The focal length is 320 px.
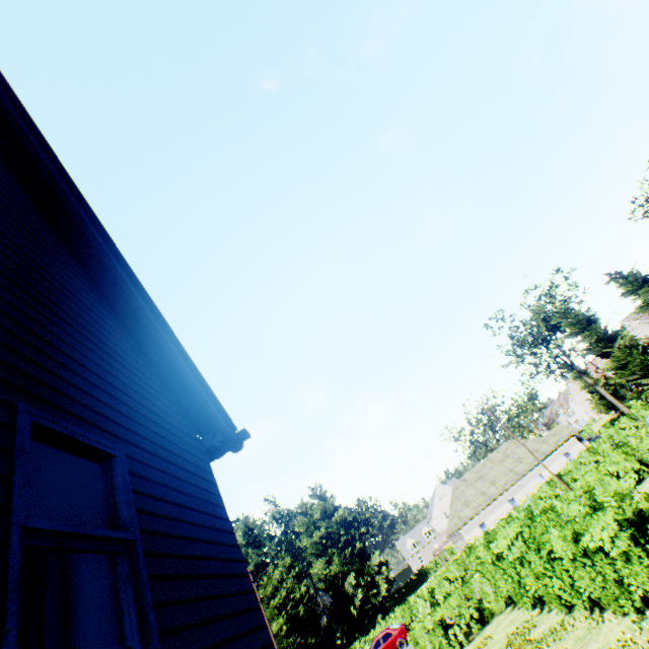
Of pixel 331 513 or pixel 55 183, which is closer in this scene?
pixel 55 183

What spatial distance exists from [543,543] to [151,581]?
13775mm

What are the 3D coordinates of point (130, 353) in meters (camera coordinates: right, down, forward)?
(-2.54, 0.38, 4.25)

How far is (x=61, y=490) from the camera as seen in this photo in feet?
15.5

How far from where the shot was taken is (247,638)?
10.0ft

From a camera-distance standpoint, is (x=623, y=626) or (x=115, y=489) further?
(x=623, y=626)

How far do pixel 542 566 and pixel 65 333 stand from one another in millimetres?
15912

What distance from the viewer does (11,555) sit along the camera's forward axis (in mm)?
1512

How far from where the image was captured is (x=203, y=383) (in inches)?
196

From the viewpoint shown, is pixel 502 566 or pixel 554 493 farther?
pixel 554 493

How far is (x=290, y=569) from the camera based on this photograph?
55000mm

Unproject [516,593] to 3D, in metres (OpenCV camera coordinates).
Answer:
(8.69, 12.18, 14.68)

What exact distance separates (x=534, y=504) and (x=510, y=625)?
2276 centimetres

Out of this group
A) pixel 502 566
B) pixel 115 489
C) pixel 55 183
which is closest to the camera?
pixel 115 489

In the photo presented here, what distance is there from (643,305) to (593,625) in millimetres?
25623

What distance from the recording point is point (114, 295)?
14.8 feet

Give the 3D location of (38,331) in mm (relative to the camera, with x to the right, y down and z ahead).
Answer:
(-2360, 54, 2674)

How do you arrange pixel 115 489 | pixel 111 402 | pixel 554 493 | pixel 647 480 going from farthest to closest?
pixel 554 493 → pixel 647 480 → pixel 111 402 → pixel 115 489

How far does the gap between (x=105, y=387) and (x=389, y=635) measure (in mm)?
33802

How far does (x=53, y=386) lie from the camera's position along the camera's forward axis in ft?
8.09

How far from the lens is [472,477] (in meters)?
46.8

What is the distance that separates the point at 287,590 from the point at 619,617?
4807 cm

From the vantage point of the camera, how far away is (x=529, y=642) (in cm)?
1179
